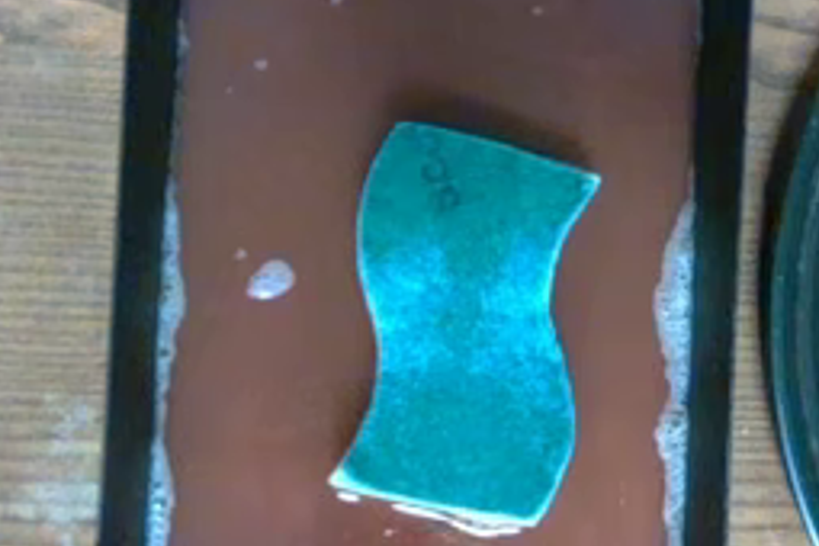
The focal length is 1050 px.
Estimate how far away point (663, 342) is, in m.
0.35
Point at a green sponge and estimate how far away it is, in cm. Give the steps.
Pixel: (473, 203)
Opposite edges: (446, 520), (487, 140)
Apparent size = √((487 − 446)² + (520 − 140)²) = 382 px
Real size ≈ 11.9 cm
Depth = focal length × real size ÷ apparent size = 1050 × 11.9 ÷ 382 = 32.7 cm
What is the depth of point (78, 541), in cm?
33.3
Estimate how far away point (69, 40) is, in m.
0.33
